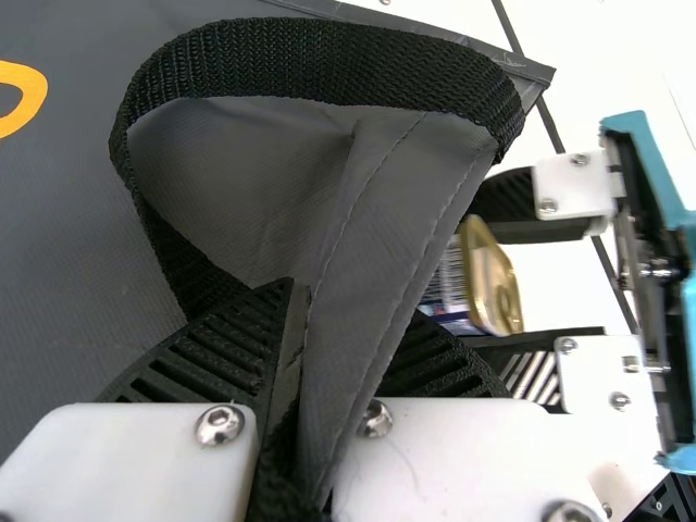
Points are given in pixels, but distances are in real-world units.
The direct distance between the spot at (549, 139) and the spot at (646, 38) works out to 0.321 m.
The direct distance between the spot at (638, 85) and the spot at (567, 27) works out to 0.141 m.
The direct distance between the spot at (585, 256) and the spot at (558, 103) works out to 0.188 m.
